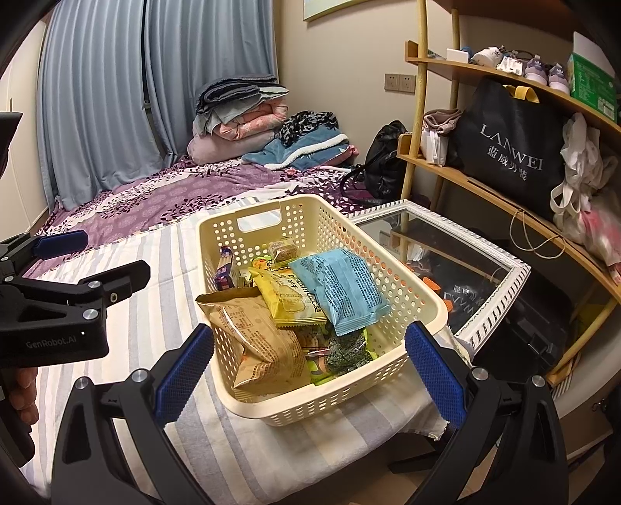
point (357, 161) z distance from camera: 47.7 inches
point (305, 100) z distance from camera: 53.5 inches
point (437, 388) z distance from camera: 2.9 inches
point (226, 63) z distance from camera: 48.9 inches
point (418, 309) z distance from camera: 8.3 inches
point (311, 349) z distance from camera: 8.2 inches
